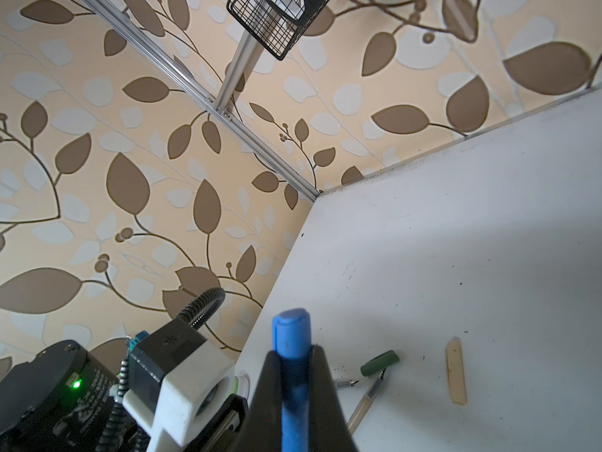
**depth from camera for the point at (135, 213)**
659 mm

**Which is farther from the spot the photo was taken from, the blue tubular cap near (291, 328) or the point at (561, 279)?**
the point at (561, 279)

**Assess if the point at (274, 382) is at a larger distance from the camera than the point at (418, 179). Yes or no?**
no

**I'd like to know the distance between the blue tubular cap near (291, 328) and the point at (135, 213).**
723 mm

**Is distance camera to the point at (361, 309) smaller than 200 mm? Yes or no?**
no

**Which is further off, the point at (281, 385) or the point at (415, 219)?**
the point at (415, 219)

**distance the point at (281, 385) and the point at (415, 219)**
433 mm

